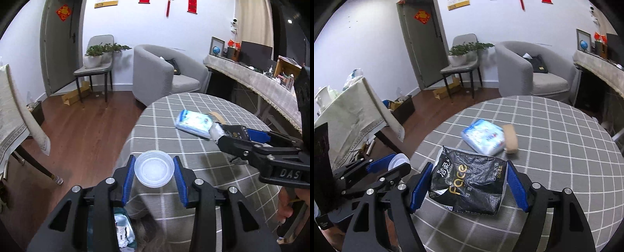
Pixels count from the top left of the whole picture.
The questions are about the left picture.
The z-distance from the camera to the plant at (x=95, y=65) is 105.6 cm.
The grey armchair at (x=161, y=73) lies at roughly 80.7 cm from the camera.
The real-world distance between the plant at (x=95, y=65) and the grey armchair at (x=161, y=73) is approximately 78.9 cm.
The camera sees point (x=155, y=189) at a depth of 13.3 cm.
